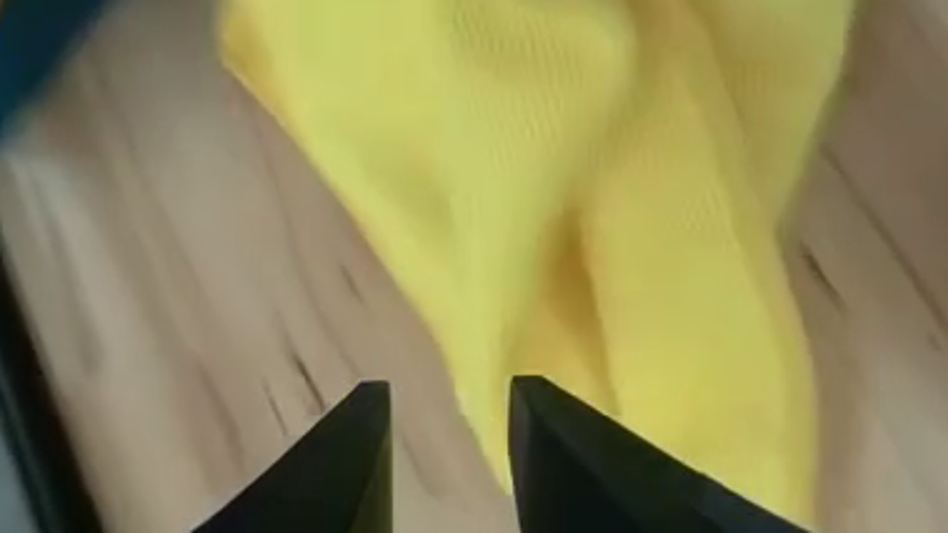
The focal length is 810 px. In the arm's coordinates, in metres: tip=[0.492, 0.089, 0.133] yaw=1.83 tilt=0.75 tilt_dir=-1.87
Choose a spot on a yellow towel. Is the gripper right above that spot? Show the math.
Yellow towel: at (539, 6)
Spot straight below the gripper: (675, 362)
Gap right in the image ≈ -0.015 m
Gap up in the image ≈ 0.075 m
Image right, in the arm's axes = (cos(yaw), sin(yaw)) = (cos(1.83), sin(1.83)) = (-0.256, 0.967)
Image up, in the arm's axes = (-sin(yaw), cos(yaw)) = (-0.967, -0.256)
Move = gap right * image right + gap up * image up = -0.015 * (-0.256, 0.967) + 0.075 * (-0.967, -0.256) = (-0.069, -0.034) m
Goal = tip + move = (0.492, 0.089) + (-0.069, -0.034) = (0.423, 0.055) m
Length of the move = sqrt((-0.069)^2 + (-0.034)^2) = 0.077 m
Lined up (within 0.02 m)? 0.077 >= 0.02, so no
